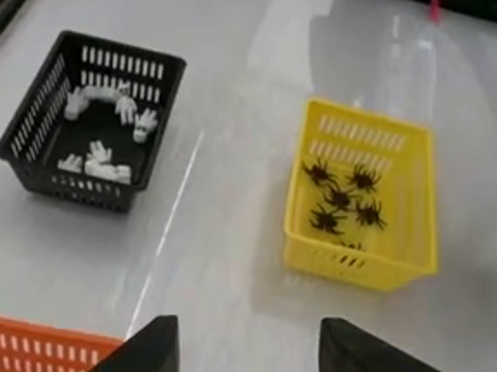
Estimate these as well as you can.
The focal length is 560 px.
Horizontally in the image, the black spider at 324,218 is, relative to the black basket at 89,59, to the right.
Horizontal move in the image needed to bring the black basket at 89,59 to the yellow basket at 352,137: right.
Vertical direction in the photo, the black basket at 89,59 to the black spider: down.
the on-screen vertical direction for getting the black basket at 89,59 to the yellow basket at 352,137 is down
